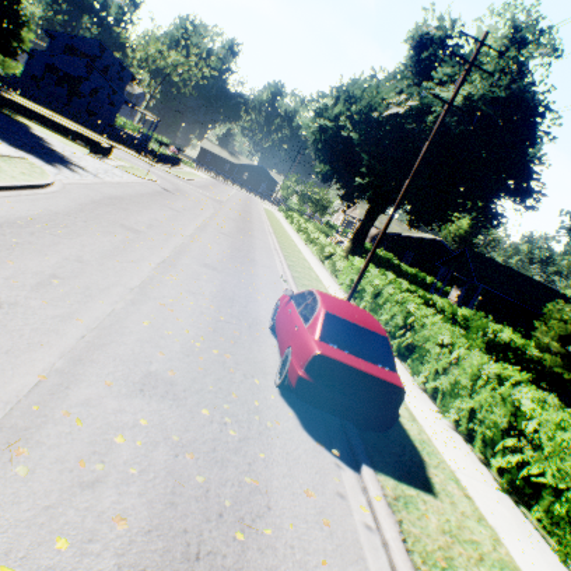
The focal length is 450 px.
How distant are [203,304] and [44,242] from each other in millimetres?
3603

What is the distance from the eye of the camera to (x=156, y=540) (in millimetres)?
4062

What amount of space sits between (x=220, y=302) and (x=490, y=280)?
90.6 ft

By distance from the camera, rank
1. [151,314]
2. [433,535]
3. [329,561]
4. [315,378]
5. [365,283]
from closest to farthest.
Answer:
[329,561] < [433,535] < [315,378] < [151,314] < [365,283]

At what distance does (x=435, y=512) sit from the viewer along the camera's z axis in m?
6.73

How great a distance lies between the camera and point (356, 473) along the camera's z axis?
22.5 ft

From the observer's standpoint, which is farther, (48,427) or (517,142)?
(517,142)

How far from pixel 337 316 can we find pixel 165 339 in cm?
303

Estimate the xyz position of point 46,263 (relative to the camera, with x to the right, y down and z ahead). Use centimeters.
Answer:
(-439, -43, 805)

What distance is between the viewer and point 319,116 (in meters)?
39.5

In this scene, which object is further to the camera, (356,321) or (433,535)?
(356,321)

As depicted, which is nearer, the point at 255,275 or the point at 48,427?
the point at 48,427

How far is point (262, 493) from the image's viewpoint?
211 inches

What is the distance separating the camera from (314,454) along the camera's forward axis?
6.75 m

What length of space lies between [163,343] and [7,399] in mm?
2999

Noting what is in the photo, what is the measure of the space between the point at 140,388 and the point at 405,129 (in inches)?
1228

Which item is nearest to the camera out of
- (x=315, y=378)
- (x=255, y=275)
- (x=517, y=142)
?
(x=315, y=378)

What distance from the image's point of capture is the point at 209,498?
15.9 ft

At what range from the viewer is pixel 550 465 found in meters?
8.03

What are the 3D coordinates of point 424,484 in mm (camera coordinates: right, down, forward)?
(2076, 2926, 7348)

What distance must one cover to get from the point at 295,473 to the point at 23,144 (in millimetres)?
18451

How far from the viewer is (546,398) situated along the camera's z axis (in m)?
9.74

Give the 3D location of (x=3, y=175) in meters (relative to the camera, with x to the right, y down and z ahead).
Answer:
(-7.76, -3.04, 11.67)
